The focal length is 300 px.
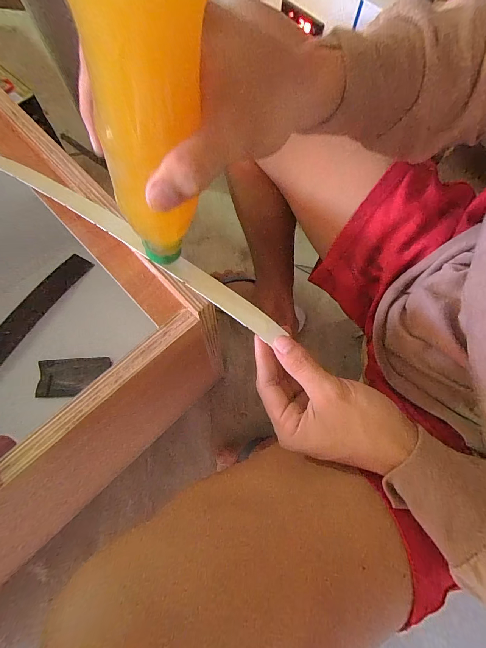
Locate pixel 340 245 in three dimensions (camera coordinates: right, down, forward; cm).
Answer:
(12.3, -9.9, 38.0)

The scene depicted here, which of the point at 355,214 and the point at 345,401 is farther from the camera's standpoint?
the point at 355,214

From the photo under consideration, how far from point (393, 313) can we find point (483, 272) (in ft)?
0.290

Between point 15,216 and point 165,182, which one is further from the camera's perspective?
point 15,216

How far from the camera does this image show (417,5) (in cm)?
19.4

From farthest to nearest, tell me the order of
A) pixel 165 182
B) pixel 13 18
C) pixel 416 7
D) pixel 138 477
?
pixel 13 18 > pixel 138 477 > pixel 416 7 > pixel 165 182

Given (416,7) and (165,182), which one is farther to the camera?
(416,7)

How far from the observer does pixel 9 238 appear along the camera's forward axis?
25.57 inches

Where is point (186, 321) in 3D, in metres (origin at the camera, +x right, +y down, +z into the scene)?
(-0.053, -0.002, 0.284)

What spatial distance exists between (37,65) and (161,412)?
1277 millimetres

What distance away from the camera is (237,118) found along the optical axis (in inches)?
6.25

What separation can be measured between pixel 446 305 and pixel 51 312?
0.705 metres

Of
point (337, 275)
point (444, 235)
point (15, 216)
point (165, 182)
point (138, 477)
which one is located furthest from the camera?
point (15, 216)

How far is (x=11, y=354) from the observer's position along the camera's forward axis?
24.46 inches

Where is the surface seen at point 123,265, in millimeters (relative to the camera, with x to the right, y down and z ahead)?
(-119, -58, 301)

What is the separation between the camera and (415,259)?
0.346 m

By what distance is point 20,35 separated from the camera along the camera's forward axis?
3.429 ft

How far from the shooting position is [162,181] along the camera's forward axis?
0.515ft

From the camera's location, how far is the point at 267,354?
255 millimetres

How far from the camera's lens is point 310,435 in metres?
0.229

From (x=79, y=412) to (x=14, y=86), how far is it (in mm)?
728

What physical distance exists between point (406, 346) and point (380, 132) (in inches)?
7.88

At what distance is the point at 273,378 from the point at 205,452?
1.339ft
